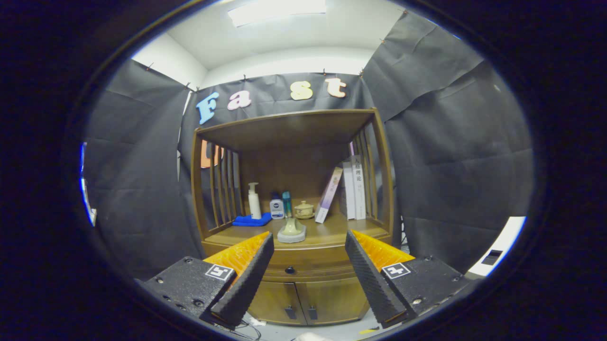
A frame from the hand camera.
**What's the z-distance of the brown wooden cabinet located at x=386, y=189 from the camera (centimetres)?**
35.1 cm

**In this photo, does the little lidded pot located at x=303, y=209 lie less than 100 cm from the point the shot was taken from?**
Yes

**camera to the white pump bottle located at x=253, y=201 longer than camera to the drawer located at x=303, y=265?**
Yes

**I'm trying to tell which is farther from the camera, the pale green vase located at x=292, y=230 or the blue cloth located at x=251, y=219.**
The blue cloth

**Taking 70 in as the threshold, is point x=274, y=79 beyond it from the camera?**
No

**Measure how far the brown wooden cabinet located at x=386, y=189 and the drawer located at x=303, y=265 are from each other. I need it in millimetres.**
305 mm

